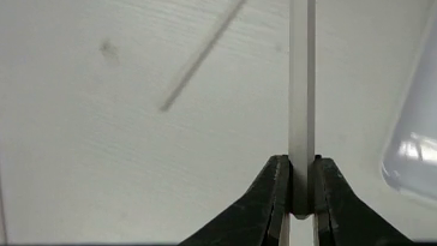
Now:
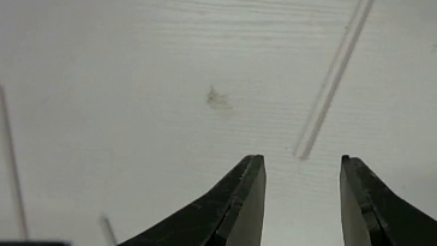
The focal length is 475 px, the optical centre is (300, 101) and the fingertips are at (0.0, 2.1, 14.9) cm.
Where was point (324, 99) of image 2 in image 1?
[189, 68]
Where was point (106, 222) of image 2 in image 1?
out of view
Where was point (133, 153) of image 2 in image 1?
[31, 78]
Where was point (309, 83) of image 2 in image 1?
[182, 53]
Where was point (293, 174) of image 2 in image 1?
[152, 121]
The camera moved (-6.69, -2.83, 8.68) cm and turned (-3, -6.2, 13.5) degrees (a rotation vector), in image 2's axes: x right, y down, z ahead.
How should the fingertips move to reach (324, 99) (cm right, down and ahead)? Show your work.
Same point in image 1: (189, 68)
Lens distortion: small
Corrected for the turn = (189, 68) rotated by (3, 6.2, -13.5) degrees = (234, 64)
Parallax in x = 234 - 324 = -90 px
Pixels from centre = 234 - 300 = -66 px
Depth = (focal length * move right - pixels from centre * move ahead) / parallax = (475 * (-6.69) - (-66) * 8.68) / (-90) = (-3177.75 - (-572.88)) / (-90) = -2604.87 / (-90) = 28.9 cm
Right of the camera = (x - centre x) * depth / focal length = (324 - 300) * 28.9 / 475 = 1.5 cm
Down from the camera = (y - centre y) * depth / focal length = (99 - 101) * 28.9 / 475 = -0.1 cm
Offset = (right, down, depth) - fingertips = (1.5, -0.1, 28.9) - (0.0, 2.1, 14.9) = (1.5, -2.2, 14.0) cm
Is that point where the fingertips would close? no
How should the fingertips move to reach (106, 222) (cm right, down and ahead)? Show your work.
Same point in image 1: out of view, so can't triangulate
Depth by eye ≈ 33.2 cm
Right of the camera ≈ -13.7 cm
Down from the camera ≈ 8.6 cm
Offset = (right, down, depth) - fingertips = (-13.7, 8.6, 33.2) - (0.0, 2.1, 14.9) = (-13.7, 6.5, 18.3) cm
Is that point where the fingertips would close? no
